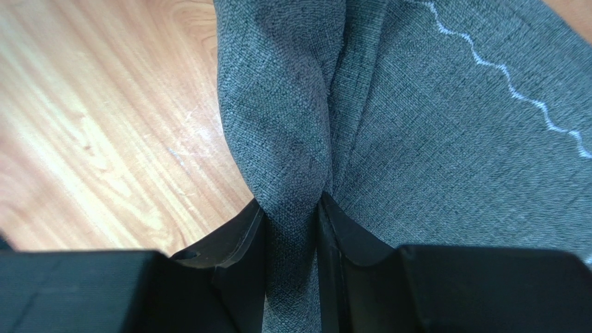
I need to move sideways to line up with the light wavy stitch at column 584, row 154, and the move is 137 mm right.
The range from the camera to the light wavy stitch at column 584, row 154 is 138 mm.
